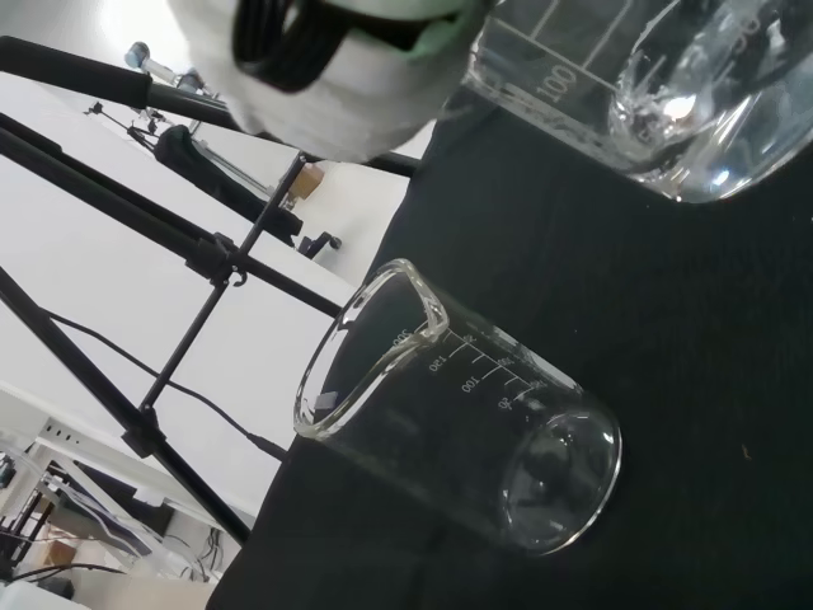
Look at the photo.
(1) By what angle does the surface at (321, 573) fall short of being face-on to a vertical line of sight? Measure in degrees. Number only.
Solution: 0
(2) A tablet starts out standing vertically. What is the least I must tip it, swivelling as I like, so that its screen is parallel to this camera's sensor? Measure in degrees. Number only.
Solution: 20
